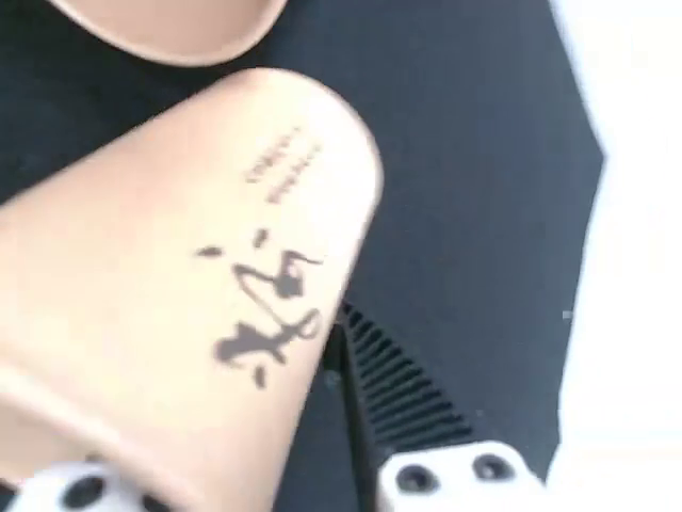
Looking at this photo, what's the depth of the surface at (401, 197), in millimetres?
224 mm
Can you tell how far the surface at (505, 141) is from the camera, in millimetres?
293 mm
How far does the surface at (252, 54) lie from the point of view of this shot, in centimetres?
16.0 cm
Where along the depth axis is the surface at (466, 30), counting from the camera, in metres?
0.256 m
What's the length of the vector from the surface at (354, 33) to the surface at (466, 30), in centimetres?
9.1 cm
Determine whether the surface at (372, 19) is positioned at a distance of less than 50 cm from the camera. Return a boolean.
true
